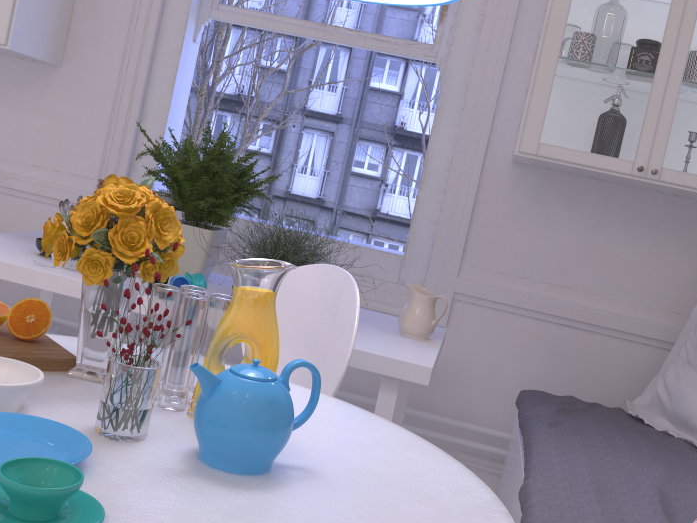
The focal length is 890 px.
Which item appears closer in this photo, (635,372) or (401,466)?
(401,466)

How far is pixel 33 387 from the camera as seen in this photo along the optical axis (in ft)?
4.07

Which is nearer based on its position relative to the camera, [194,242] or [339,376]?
[339,376]

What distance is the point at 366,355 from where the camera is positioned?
7.60ft

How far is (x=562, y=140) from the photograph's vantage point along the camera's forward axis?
2.80 m

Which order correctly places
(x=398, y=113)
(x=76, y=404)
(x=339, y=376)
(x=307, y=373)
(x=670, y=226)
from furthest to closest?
1. (x=398, y=113)
2. (x=670, y=226)
3. (x=307, y=373)
4. (x=339, y=376)
5. (x=76, y=404)

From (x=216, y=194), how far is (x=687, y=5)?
159cm

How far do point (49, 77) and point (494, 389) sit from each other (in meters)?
2.11

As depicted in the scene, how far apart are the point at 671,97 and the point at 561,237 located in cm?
67

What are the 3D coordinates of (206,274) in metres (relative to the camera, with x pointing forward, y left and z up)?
(2.90, 0.46, -0.04)

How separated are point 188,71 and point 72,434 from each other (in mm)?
2602

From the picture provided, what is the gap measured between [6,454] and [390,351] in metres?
1.40

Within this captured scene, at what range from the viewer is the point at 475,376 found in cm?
329

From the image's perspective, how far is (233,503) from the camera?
43.6 inches

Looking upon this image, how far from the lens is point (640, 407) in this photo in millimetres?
3018

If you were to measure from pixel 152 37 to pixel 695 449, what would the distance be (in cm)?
241

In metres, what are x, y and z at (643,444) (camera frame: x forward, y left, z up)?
(2.56, -0.84, -0.52)

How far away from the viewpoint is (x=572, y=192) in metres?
3.19

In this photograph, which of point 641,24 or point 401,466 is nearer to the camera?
point 401,466

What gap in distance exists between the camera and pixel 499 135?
10.6 feet

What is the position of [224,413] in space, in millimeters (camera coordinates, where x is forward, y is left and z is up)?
(1188, 164, -201)

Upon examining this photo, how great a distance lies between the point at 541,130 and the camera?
281cm

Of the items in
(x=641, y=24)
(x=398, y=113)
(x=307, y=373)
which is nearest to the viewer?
(x=307, y=373)
